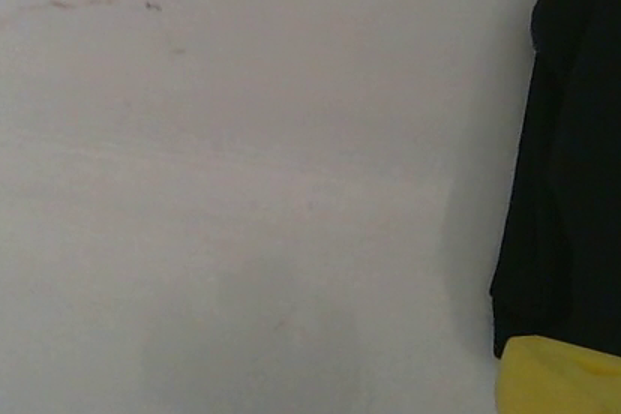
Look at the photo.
From the wrist camera view, how far is the black garment seen at (605,263) from the fingertips?
13.1 centimeters
